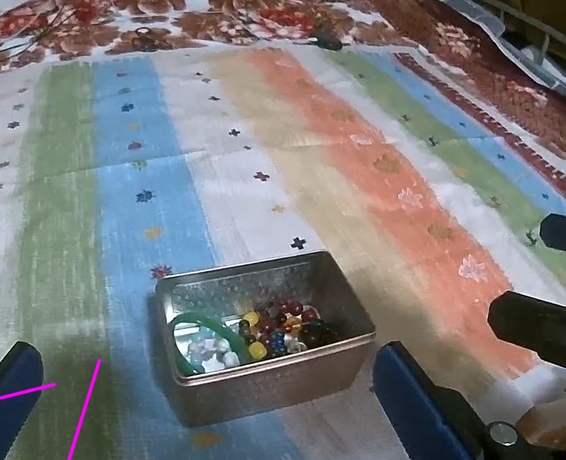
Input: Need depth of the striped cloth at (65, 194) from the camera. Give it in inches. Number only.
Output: 16.9
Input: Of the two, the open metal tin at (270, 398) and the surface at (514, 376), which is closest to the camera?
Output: open metal tin at (270, 398)
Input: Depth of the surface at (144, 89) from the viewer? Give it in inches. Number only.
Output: 25.4
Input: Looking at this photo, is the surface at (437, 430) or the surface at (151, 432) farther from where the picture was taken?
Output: surface at (151, 432)
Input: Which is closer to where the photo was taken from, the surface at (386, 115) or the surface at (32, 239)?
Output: surface at (32, 239)
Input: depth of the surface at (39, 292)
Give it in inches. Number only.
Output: 12.8
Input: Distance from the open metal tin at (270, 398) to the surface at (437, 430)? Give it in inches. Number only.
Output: 8.4
